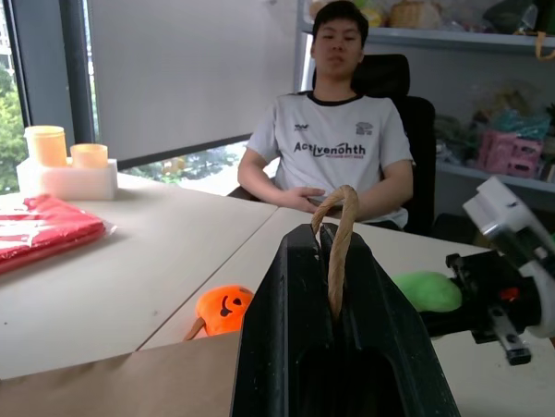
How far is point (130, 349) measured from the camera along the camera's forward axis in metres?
0.32

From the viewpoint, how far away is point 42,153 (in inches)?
23.89

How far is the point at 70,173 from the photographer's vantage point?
0.62 metres

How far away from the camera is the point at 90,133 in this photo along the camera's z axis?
3.078 feet

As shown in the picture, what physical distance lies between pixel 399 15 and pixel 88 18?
1054 mm

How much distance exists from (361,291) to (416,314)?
11mm

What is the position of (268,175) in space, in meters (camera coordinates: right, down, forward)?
(-0.028, -0.101, 1.114)

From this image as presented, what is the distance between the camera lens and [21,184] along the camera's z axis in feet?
1.97

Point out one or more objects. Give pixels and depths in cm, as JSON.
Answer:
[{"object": "white printed tee", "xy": [331, 153], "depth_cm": 104.8}]

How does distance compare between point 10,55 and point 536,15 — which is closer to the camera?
point 10,55

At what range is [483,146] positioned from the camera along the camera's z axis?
1312 millimetres

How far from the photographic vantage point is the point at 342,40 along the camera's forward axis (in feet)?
3.49

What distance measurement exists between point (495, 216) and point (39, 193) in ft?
2.14

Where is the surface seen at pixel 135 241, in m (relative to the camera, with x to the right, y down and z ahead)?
(-0.202, 0.047, 0.515)

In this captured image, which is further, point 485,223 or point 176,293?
point 176,293

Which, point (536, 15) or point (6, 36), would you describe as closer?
point (6, 36)

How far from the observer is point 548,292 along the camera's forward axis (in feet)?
0.73

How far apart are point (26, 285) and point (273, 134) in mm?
842
